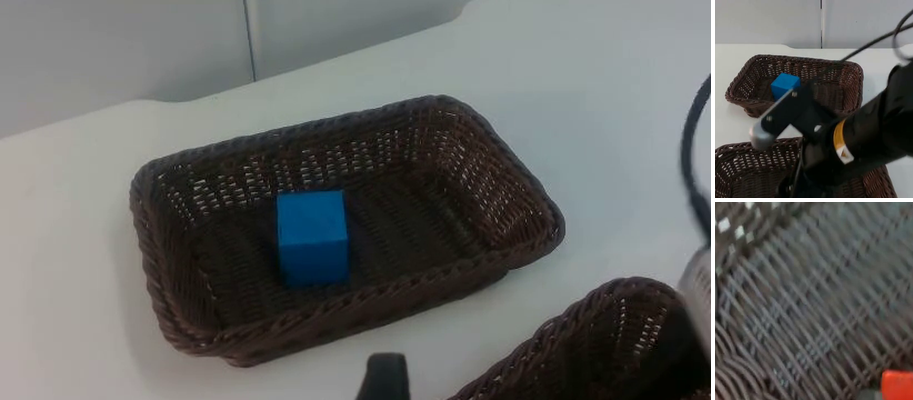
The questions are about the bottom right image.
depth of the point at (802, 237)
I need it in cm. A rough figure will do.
22 cm

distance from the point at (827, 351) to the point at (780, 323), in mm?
24 mm

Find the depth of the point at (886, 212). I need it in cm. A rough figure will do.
22 cm

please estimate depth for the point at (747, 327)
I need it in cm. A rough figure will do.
22 cm

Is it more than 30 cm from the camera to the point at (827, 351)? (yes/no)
No

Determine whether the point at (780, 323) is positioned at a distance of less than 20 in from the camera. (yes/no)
Yes

